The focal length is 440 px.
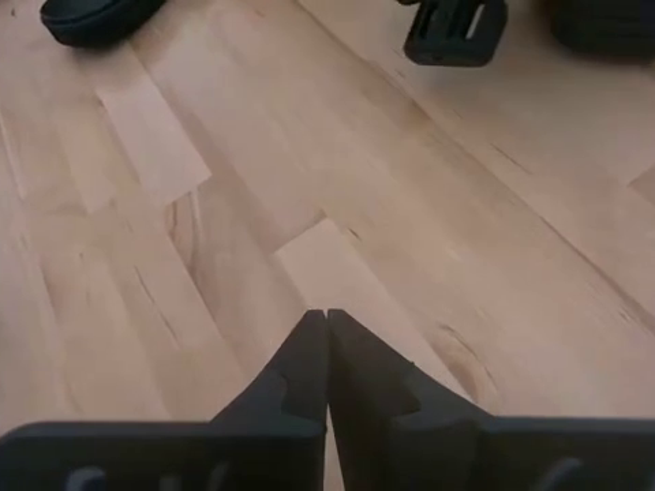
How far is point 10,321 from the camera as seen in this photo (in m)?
0.286

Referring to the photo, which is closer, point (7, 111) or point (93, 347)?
point (93, 347)

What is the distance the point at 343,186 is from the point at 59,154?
242mm

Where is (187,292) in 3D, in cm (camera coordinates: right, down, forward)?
(-8.7, 2.9, 27.1)

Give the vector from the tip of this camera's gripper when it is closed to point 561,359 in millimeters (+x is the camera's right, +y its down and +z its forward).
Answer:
(110, 35, 111)

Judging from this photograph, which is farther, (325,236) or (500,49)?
(500,49)

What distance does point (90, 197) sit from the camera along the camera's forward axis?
32.2 cm

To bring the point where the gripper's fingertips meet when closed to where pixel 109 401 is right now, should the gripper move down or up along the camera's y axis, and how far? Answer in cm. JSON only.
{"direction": "down", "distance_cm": 7.2}

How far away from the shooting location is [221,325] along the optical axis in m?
0.258

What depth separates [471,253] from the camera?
0.826 feet

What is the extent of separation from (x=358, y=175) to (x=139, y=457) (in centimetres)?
26.3

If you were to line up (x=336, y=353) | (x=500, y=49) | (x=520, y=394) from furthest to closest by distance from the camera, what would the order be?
(x=500, y=49), (x=520, y=394), (x=336, y=353)

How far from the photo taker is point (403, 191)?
27.7cm

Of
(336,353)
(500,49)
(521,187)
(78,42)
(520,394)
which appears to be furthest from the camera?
(78,42)

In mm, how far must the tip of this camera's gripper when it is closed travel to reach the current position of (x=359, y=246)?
158

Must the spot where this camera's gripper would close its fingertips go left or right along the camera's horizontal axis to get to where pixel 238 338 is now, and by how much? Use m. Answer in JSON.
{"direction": "left", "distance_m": 0.053}

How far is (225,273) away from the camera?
27.3 centimetres

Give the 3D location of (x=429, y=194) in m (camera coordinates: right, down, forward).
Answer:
(0.060, -0.030, 0.272)

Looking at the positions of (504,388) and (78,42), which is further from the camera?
(78,42)

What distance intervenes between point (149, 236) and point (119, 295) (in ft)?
0.145

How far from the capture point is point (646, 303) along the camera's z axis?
22.6 cm

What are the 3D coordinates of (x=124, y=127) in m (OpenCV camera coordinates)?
(-0.164, -0.096, 0.348)

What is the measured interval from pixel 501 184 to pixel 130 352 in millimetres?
242

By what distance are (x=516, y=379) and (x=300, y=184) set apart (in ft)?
0.546

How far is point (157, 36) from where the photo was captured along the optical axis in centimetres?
39.3

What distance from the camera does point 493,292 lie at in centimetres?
24.0

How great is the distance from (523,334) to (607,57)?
192mm
